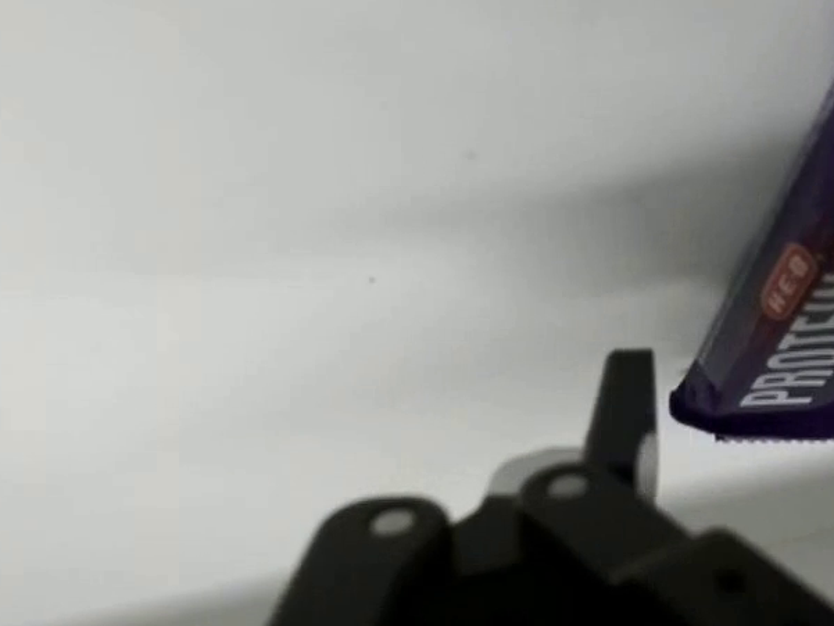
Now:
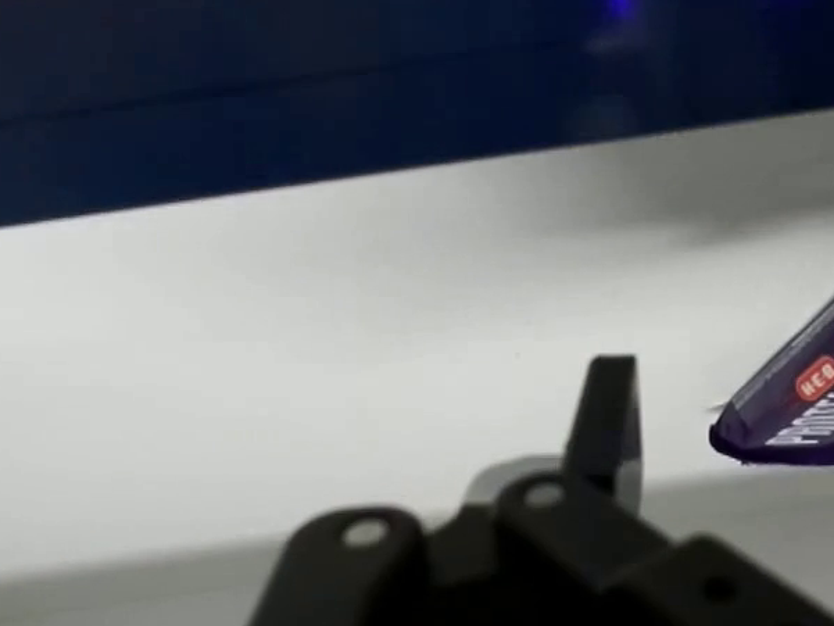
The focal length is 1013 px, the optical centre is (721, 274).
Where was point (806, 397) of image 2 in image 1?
[777, 316]
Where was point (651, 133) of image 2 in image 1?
out of view
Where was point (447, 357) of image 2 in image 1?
[268, 280]
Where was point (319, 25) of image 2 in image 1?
out of view
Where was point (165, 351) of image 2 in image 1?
out of view
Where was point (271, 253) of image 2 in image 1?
out of view
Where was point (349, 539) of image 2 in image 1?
on the gripper
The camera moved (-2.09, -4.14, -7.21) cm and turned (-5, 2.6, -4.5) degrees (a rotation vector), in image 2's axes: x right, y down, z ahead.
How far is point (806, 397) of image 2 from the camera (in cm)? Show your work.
Match in image 1: (777, 316)
Lens distortion: small
Corrected for the turn = (777, 316) rotated by (5, -2.6, 4.5) degrees = (731, 230)
Disparity in y = 230 − 397 = -167 px
Pixels from centre = 230 − 274 = -44 px
Depth = (focal length × move down − pixels from centre × move ahead) ÷ disparity = (1013 × (-4.14) − (-44) × (-7.21)) ÷ (-167) = (-4193.82 − 317.24) ÷ (-167) = -4511.06 ÷ (-167) = 27.0 cm
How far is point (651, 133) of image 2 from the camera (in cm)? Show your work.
Match in image 1: out of view, so can't triangulate
Depth by eye ≈ 17.4 cm
